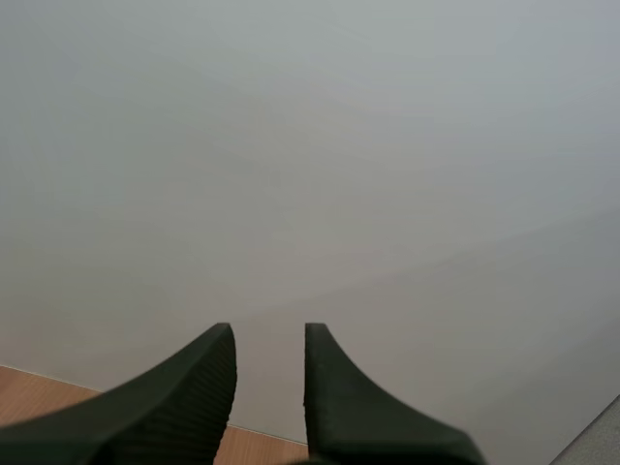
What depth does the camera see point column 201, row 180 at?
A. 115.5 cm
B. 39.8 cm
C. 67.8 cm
B. 39.8 cm
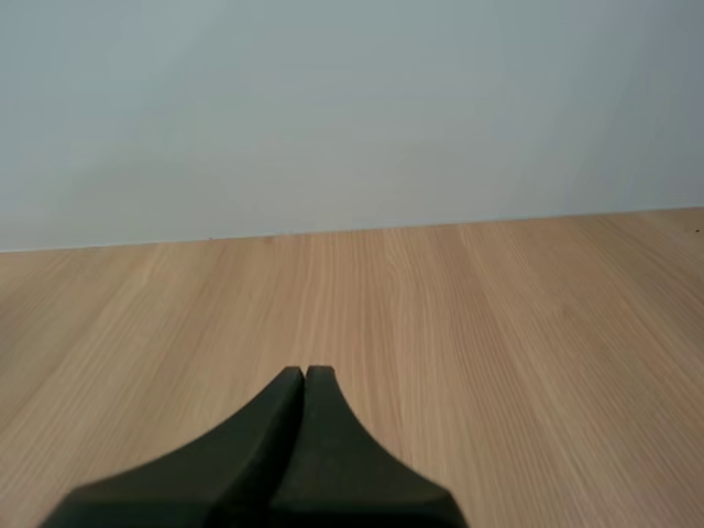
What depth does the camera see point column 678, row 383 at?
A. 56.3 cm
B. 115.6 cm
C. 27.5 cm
C. 27.5 cm
